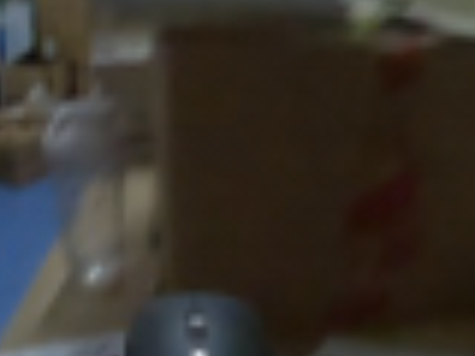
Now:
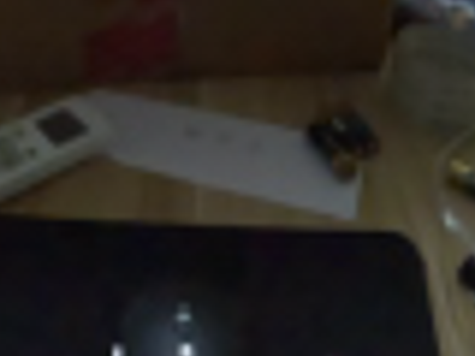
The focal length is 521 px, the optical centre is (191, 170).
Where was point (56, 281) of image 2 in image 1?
out of view
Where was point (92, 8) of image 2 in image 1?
[339, 282]
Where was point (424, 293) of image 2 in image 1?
out of view
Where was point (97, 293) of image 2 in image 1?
out of view
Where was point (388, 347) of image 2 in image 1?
out of view
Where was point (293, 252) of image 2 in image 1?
out of view
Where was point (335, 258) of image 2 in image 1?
out of view
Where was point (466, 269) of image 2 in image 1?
out of view
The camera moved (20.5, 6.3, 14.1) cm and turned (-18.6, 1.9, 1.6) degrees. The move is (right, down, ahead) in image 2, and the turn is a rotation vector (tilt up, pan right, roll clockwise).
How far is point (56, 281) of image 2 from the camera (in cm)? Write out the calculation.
Same point in image 1: out of view, so can't triangulate
Estimated depth: about 26.2 cm
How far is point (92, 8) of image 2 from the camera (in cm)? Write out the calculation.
Same point in image 1: (339, 282)
Lens distortion: too large to triangulate
Estimated depth: about 36.9 cm
